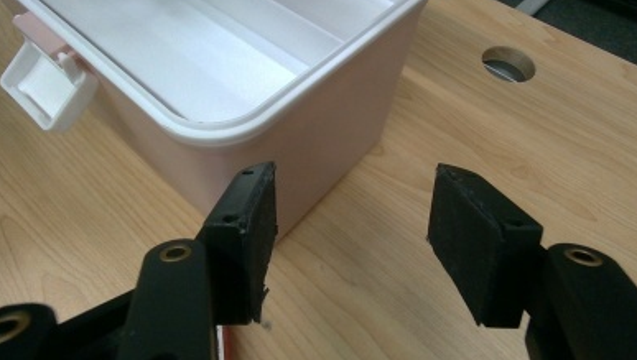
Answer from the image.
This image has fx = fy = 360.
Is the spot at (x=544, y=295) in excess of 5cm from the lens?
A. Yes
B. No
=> A
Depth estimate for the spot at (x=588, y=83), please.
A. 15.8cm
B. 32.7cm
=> B
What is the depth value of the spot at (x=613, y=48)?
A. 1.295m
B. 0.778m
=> A
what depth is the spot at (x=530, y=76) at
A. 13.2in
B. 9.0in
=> A
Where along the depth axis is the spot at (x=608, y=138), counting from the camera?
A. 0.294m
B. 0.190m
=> A
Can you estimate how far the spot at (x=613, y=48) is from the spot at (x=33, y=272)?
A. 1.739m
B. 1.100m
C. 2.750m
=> A
